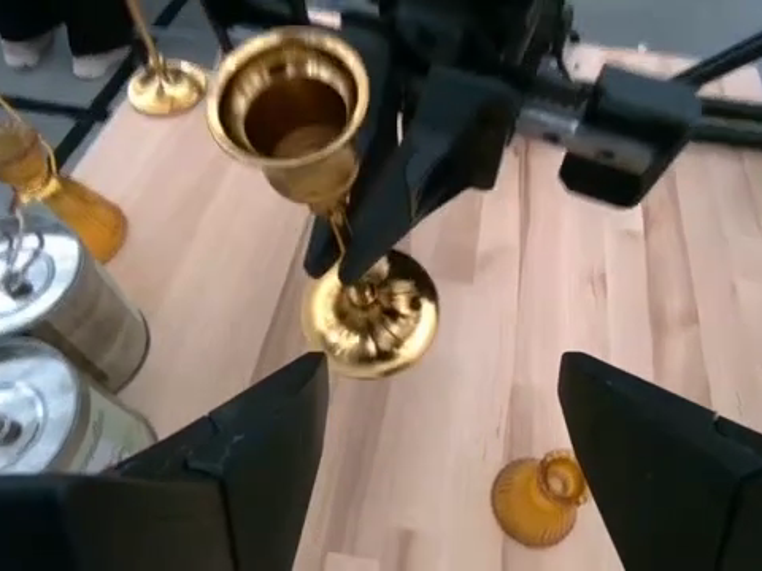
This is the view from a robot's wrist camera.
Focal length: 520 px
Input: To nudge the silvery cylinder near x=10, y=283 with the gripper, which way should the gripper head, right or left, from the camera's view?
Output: left
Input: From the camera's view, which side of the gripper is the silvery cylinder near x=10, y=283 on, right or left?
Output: left
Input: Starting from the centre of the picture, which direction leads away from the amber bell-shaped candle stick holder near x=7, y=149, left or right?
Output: right
